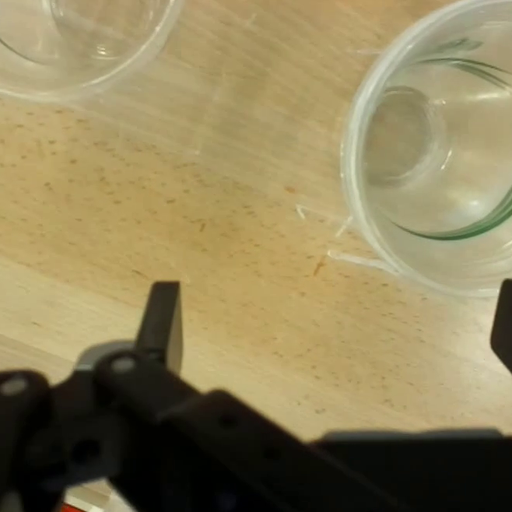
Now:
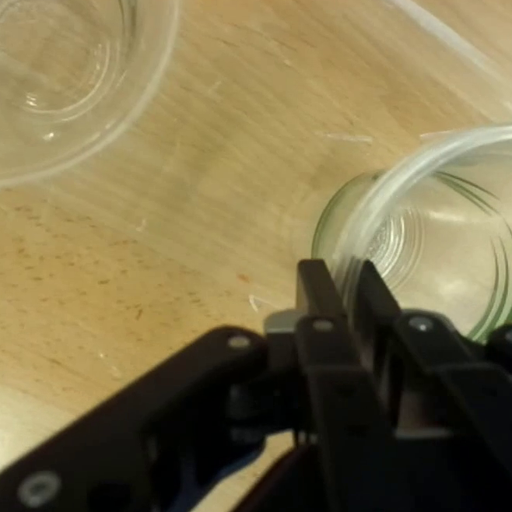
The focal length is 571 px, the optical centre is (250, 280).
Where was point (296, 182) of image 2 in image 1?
[331, 98]
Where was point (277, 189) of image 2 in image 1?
[314, 106]
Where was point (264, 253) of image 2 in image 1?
[307, 166]
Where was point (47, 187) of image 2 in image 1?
[118, 123]
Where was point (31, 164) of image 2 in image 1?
[104, 104]
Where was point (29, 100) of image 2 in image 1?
[99, 50]
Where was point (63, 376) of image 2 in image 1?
[144, 284]
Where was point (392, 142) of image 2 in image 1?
hidden
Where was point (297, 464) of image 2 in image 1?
on the gripper
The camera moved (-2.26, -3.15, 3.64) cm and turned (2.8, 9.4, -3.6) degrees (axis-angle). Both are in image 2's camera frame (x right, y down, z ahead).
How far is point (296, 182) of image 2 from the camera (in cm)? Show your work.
In image 1: (331, 98)
Lens distortion: small
Without the rotation = (331, 98) rotated by (-2.8, -9.4, 3.6) degrees = (246, 133)
Disparity in x = 246 - 296 = -50 px
Pixels from centre = 246 - 250 = -4 px
Depth = (focal length · move right - pixels from centre · move ahead) / disparity = (571 · (-2.26) - (-4) · 3.64) / (-50) = (-1290.46 - (-14.56)) / (-50) = -1275.9 / (-50) = 25.5 cm
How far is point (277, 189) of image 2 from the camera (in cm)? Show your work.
In image 1: (314, 106)
Lens distortion: small
Without the rotation = (314, 106) rotated by (-2.8, -9.4, 3.6) degrees = (230, 138)
Disparity in y = 138 - 189 = -51 px
Pixels from centre = 138 - 280 = -142 px
Depth = (focal length · move down - pixels from centre · move ahead) / disparity = (571 · (-3.15) - (-142) · 3.64) / (-51) = (-1798.65 - (-516.88)) / (-51) = -1281.77 / (-51) = 25.1 cm
